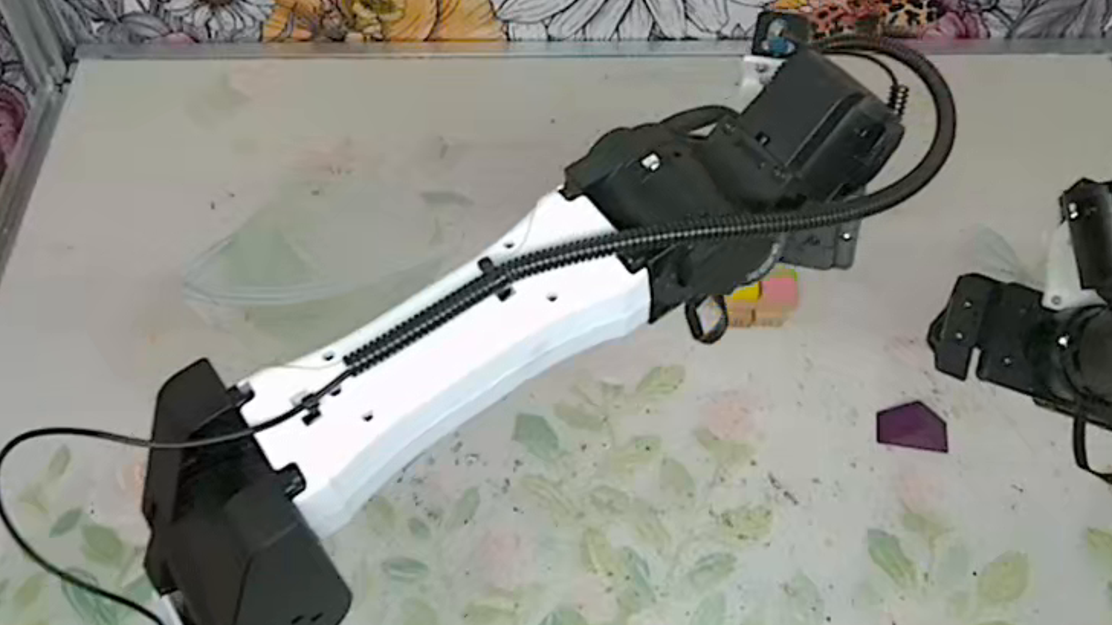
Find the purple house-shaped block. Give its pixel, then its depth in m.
(905, 424), 0.962 m
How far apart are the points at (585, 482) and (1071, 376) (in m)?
0.400
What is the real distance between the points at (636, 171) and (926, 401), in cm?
53.6
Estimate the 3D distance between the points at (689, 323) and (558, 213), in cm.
15.9
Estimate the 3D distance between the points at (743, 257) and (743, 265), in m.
0.009
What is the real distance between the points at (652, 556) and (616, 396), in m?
0.138
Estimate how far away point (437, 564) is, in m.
0.894
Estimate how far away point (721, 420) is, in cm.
95.5
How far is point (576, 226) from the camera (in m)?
0.527
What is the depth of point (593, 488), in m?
0.926
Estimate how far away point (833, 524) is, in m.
0.913
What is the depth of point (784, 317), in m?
1.016
